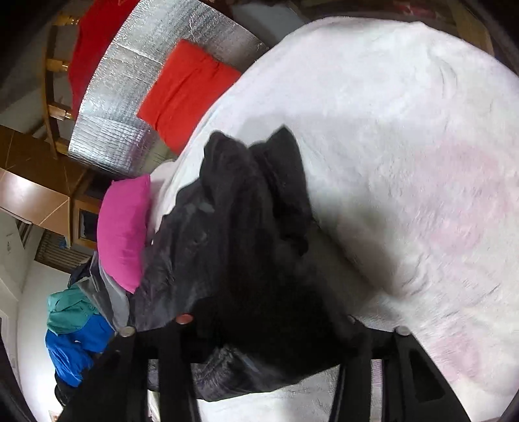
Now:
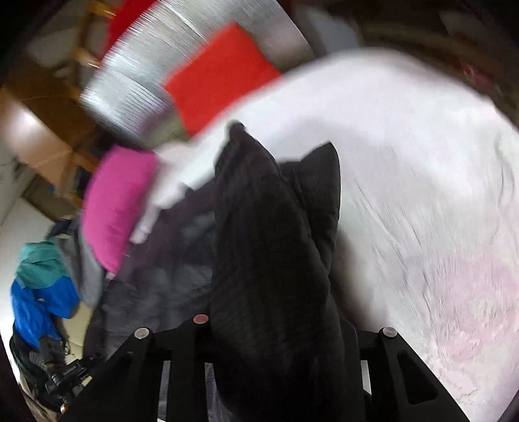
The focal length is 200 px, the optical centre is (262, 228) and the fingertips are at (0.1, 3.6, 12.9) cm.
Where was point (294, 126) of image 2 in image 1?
[256, 115]
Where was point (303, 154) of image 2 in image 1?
[267, 136]
